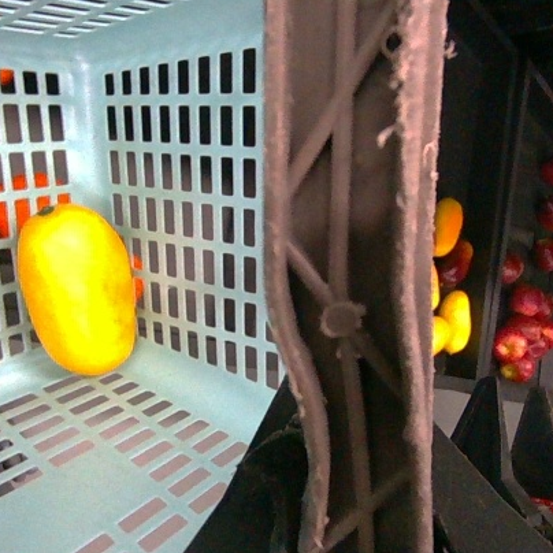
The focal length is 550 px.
- longest side of the mango: 0.100 meters
- the mango measured width: 0.063 meters
